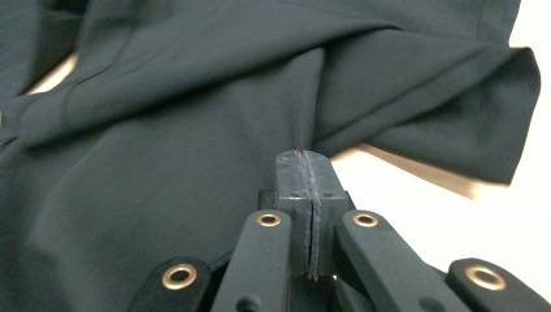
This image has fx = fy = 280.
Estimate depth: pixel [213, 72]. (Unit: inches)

About 6.9 in.

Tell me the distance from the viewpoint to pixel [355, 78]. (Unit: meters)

Roughly 0.166 m from the viewpoint.

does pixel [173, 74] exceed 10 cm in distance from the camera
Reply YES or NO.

YES

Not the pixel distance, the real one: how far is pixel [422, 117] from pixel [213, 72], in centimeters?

~12.2 cm

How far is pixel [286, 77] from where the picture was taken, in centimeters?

Maybe 17.3 cm.

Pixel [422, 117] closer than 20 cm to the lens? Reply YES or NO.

YES

